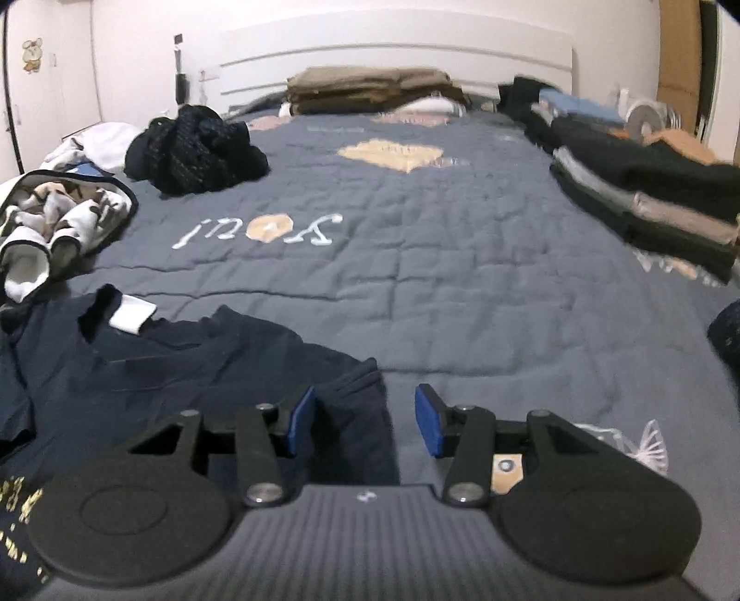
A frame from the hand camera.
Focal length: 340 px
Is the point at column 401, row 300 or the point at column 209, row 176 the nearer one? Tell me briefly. The point at column 401, row 300 is closer to the camera.
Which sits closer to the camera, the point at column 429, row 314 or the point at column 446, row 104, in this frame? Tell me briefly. The point at column 429, row 314 is nearer the lens.
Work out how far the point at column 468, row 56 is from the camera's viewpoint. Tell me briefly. 113.5cm or so.
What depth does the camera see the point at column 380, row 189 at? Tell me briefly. Depth: 47.5cm.
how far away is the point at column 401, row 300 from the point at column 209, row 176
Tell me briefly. I get 41.7cm.
